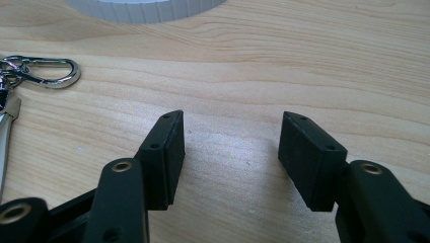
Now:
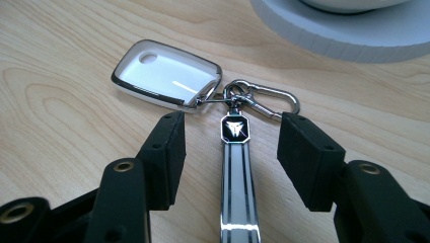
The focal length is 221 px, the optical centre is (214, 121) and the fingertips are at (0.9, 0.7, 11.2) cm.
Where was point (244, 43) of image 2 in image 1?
[38, 23]
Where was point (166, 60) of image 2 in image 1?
out of view
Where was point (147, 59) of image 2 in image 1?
out of view
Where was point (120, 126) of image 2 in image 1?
out of view
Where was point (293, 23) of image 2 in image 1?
out of view
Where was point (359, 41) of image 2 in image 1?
[136, 0]
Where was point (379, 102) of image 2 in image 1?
[164, 53]
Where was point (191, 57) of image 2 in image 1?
out of view
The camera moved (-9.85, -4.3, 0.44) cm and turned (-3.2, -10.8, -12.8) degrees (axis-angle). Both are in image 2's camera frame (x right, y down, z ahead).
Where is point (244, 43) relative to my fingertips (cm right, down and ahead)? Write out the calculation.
Match in image 1: (38, 23)
Lens distortion: small
Corrected for the turn = (38, 23) rotated by (3.2, 10.8, 12.8) degrees = (118, -10)
Parallax in x = 118 - 244 = -126 px
Pixels from centre = 118 - 214 = -96 px
Depth = (focal length * move right - pixels from centre * move ahead) / parallax = (221 * (-9.85) - (-96) * 0.44) / (-126) = (-2176.85 - (-42.24)) / (-126) = -2134.61 / (-126) = 16.9 cm
Right of the camera = (x - centre x) * depth / focal length = (244 - 214) * 16.9 / 221 = 2.3 cm
Down from the camera = (y - centre y) * depth / focal length = (43 - 121) * 16.9 / 221 = -6.0 cm
From the fingertips = (right, down, depth) - fingertips = (2.3, -6.0, 16.9) - (0.9, 0.7, 11.2) = (1.4, -6.7, 5.7) cm
Is that point where the fingertips would close? no
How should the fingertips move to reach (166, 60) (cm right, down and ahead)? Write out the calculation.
Match in image 1: out of view, so can't triangulate
Estimated depth ~ 15.1 cm
Right of the camera = (x - centre x) * depth / focal length = (166 - 214) * 15.1 / 221 = -3.3 cm
Down from the camera = (y - centre y) * depth / focal length = (60 - 121) * 15.1 / 221 = -4.2 cm
From the fingertips = (right, down, depth) - fingertips = (-3.3, -4.2, 15.1) - (0.9, 0.7, 11.2) = (-4.2, -4.9, 3.9) cm
Is that point where the fingertips would close? no
